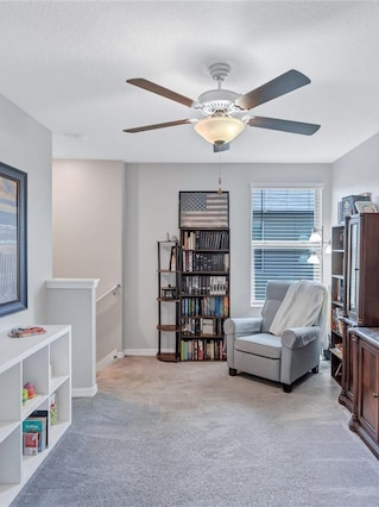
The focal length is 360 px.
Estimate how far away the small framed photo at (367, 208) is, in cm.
342.4
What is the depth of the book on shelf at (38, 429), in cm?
247.7
